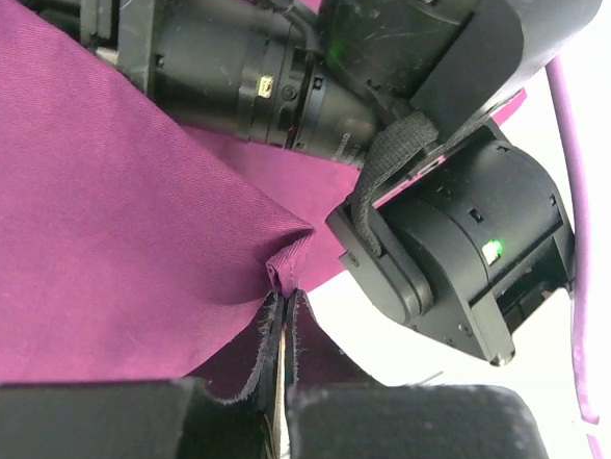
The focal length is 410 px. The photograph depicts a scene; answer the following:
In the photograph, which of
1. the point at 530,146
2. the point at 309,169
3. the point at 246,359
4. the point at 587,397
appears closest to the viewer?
the point at 246,359

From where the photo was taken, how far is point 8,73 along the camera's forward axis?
6.09 inches

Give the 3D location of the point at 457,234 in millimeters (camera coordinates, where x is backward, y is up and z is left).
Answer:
(-148, -2, -56)

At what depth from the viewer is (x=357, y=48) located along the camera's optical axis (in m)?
0.138

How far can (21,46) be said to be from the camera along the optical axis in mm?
151

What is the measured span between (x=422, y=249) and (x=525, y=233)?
0.146 feet

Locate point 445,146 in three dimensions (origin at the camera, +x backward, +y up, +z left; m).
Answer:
(-0.156, 0.032, -0.054)

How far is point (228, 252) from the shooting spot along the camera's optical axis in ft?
0.578

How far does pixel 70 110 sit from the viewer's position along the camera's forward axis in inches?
6.33

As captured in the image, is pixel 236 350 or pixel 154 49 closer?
pixel 236 350

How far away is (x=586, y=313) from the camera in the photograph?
171 millimetres

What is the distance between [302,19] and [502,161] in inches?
3.80

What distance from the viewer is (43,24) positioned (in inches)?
5.84

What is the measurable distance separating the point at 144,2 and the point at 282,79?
0.052 meters

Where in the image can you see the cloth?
(290,259)

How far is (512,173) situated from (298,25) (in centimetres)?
10.2

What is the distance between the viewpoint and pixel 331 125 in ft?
0.541
